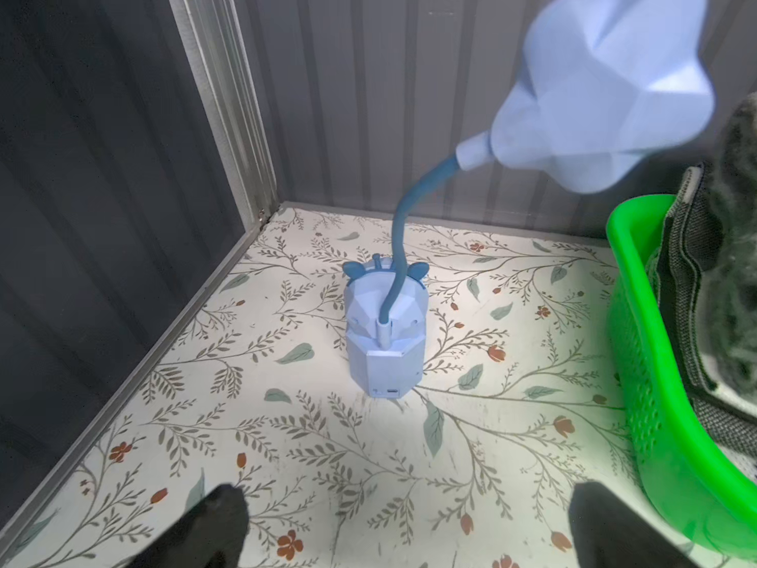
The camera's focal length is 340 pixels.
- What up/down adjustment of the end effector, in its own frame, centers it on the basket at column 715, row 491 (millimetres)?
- Down: 42 mm.
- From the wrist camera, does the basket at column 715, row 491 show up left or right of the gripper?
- Right.
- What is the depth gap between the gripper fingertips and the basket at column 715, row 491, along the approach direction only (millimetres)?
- 32 mm.
